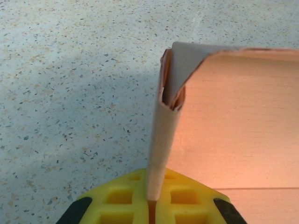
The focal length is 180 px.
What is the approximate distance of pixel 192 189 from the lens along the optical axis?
6.9cm

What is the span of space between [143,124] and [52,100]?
0.268 feet

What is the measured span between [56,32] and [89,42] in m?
0.039

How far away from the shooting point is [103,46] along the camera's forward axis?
0.201 meters

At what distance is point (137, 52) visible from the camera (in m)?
0.205

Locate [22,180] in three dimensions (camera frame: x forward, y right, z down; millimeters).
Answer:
(121, -86, 46)

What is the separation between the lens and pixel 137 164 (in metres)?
0.139

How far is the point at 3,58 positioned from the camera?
17.2cm

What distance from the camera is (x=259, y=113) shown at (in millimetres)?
109

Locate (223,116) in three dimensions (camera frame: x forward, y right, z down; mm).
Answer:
(108, 44, 3)

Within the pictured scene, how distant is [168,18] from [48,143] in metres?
0.218

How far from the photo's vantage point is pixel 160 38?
0.224 m

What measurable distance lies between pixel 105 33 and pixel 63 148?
0.470 feet

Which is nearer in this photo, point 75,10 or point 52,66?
point 52,66

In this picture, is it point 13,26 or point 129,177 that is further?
point 13,26

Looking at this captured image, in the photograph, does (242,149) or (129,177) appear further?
(242,149)

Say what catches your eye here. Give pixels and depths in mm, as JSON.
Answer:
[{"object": "box", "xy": [161, 149], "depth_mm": 50}]

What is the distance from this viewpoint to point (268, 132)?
0.376ft
